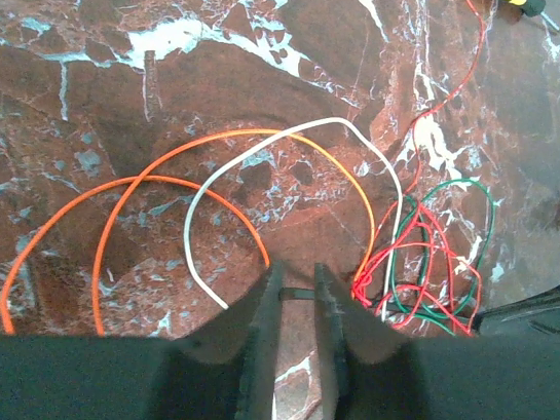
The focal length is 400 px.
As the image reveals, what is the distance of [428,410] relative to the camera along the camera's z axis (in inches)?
1.16

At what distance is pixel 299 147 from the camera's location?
0.201 meters

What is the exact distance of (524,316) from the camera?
0.863 ft

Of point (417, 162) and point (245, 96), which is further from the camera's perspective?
point (417, 162)

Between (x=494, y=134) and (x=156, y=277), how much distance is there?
11.13 inches

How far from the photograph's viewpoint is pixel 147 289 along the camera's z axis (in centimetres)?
15.6

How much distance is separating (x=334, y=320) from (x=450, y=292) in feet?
0.699

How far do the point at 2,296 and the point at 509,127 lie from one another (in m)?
0.357

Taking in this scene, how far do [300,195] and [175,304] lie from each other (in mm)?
79

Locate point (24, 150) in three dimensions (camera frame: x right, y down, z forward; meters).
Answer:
(-0.084, -0.020, 0.136)

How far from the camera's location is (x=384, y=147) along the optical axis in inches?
9.36

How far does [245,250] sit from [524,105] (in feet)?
1.005

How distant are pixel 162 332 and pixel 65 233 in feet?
0.169

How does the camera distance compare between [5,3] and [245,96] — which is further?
[245,96]

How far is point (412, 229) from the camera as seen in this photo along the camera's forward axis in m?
0.249

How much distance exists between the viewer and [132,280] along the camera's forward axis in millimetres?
153

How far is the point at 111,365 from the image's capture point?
0.106 feet

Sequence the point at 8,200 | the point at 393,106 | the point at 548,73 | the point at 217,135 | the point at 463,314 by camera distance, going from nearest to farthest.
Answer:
the point at 8,200 → the point at 217,135 → the point at 393,106 → the point at 463,314 → the point at 548,73

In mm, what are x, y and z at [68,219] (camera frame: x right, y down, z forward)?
(-73, 3, 142)

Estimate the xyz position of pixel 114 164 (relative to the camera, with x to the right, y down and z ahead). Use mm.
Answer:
(-61, -17, 152)

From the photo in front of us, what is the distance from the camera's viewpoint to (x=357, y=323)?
0.084 m

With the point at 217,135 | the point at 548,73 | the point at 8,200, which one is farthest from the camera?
the point at 548,73

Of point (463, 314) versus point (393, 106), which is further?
point (463, 314)
